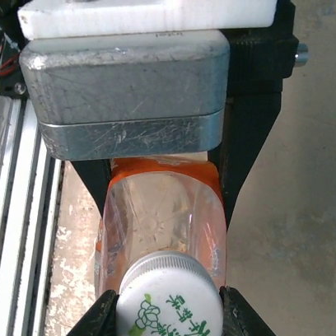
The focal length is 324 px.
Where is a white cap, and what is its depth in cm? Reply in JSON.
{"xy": [168, 323], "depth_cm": 8.4}
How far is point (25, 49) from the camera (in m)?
0.062
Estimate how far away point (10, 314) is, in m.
0.377
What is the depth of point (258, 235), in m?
0.363
